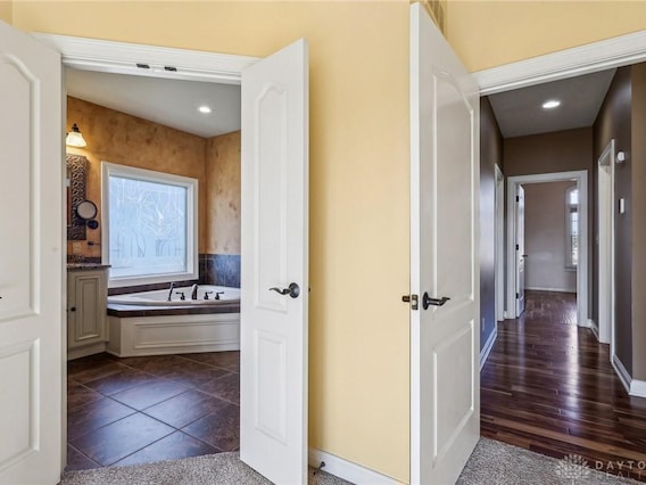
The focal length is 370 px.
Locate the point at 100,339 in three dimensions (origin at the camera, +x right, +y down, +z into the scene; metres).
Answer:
(-2.20, 0.96, 3.63)

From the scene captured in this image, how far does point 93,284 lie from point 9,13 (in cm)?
249

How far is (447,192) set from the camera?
5.33 ft

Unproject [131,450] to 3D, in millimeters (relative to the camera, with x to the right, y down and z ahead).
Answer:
(-1069, 1157, 2045)

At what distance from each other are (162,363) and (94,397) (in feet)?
2.47

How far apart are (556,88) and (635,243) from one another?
5.94 feet

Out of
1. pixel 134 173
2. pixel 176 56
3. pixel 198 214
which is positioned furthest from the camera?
pixel 198 214

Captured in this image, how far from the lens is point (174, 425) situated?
7.64 ft

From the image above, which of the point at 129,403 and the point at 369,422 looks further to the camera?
the point at 129,403

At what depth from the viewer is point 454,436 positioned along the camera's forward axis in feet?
5.71

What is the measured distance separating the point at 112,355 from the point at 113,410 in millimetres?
1284

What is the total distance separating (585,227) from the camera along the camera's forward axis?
501cm

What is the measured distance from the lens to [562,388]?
293cm

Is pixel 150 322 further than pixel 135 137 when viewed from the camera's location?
No

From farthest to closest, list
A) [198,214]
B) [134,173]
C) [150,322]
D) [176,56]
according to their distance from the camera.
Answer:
[198,214]
[134,173]
[150,322]
[176,56]

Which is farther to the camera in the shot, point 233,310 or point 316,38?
point 233,310

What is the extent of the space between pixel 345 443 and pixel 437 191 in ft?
4.27

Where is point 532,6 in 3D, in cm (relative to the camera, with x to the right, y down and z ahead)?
(98, -110, 173)

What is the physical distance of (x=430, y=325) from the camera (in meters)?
1.46

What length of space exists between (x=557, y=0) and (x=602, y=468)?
2299 millimetres

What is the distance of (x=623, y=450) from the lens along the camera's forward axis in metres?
2.08

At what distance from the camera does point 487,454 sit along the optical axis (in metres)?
2.02

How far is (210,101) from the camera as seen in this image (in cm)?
397
